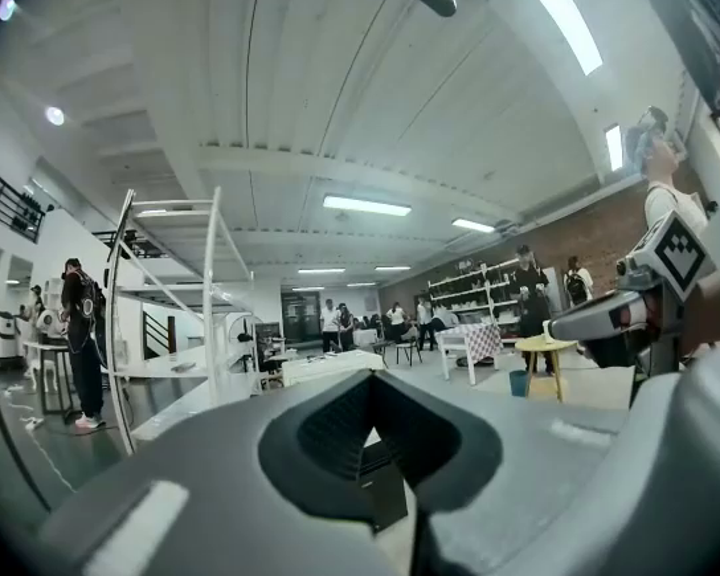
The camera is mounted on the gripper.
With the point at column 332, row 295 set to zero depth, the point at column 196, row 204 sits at -4.77 m.
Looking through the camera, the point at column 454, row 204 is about 2.85 m away.
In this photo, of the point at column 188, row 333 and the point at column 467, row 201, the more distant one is the point at column 188, row 333.
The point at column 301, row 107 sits 1.24 m from the camera.
